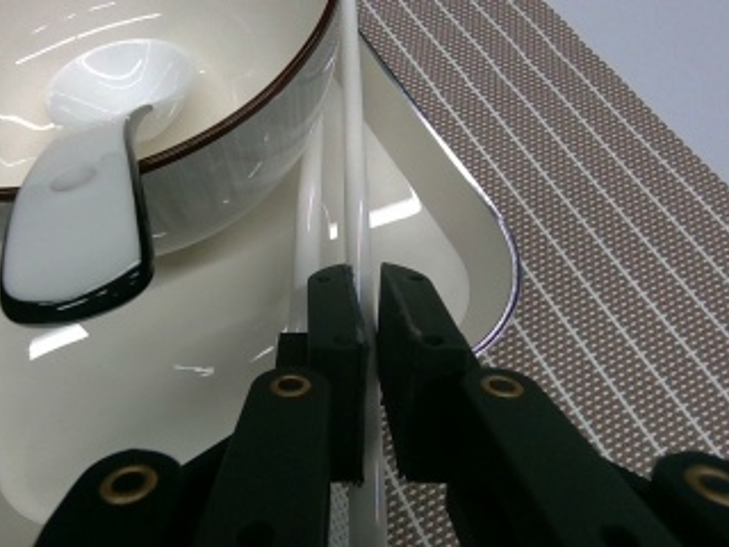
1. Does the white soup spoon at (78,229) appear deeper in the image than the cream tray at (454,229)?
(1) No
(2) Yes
1
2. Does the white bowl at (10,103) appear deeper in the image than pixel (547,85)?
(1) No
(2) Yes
1
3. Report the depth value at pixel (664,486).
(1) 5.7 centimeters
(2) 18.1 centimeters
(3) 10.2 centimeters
1
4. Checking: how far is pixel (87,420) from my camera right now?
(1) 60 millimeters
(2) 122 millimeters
2
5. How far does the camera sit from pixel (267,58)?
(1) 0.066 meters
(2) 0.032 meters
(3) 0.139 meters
3
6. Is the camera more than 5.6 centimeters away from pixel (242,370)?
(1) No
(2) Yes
2
